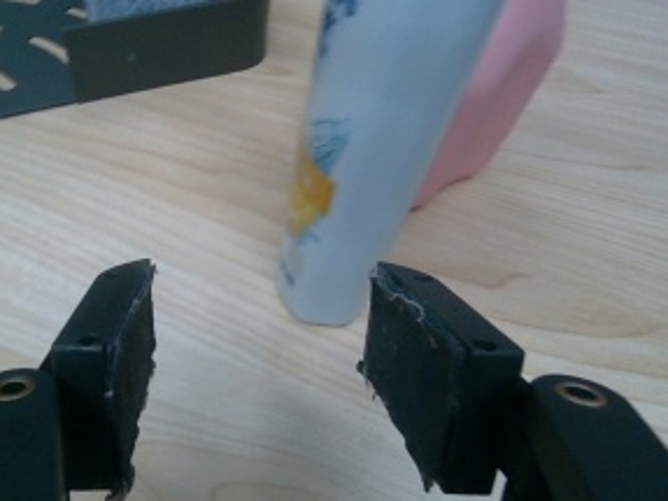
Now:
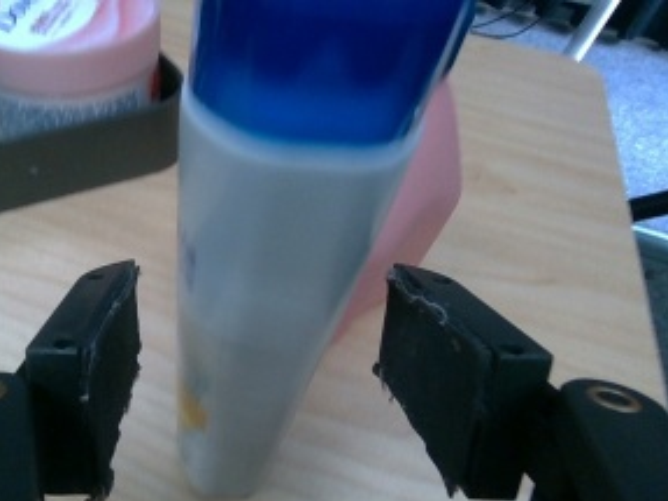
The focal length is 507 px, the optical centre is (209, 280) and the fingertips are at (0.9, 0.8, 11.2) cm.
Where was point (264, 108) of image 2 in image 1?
out of view
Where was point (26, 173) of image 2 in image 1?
[125, 60]
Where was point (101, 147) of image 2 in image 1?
[194, 36]
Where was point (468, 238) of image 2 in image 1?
[551, 130]
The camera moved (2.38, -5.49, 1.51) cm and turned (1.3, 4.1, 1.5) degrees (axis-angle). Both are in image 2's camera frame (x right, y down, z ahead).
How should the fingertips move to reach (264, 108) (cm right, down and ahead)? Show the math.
Match in image 1: out of view, so can't triangulate
Estimated depth ≈ 6.3 cm
Right of the camera = (x - centre x) * depth / focal length = (264 - 209) * 6.3 / 507 = 0.7 cm
Down from the camera = (y - centre y) * depth / focal length = (108 - 280) * 6.3 / 507 = -2.1 cm
Offset = (right, down, depth) - fingertips = (0.7, -2.1, 6.3) - (0.9, 0.8, 11.2) = (-0.2, -2.9, -4.9) cm
Between the fingers? no
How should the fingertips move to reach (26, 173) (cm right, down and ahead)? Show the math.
Match in image 1: (125, 60)
Lens distortion: small
Without the rotation = (125, 60) rotated by (-1.3, -4.1, -1.5) degrees = (83, 73)
Disparity in y = 73 - 173 = -100 px
Pixels from centre = 73 - 280 = -207 px
Depth = (focal length * move down - pixels from centre * move ahead) / disparity = (507 * (-5.49) - (-207) * 1.51) / (-100) = (-2783.43 - (-312.57)) / (-100) = -2470.86 / (-100) = 24.7 cm
Right of the camera = (x - centre x) * depth / focal length = (26 - 209) * 24.7 / 507 = -8.9 cm
Down from the camera = (y - centre y) * depth / focal length = (173 - 280) * 24.7 / 507 = -5.2 cm
Offset = (right, down, depth) - fingertips = (-8.9, -5.2, 24.7) - (0.9, 0.8, 11.2) = (-9.8, -6.0, 13.5) cm
Between the fingers? no
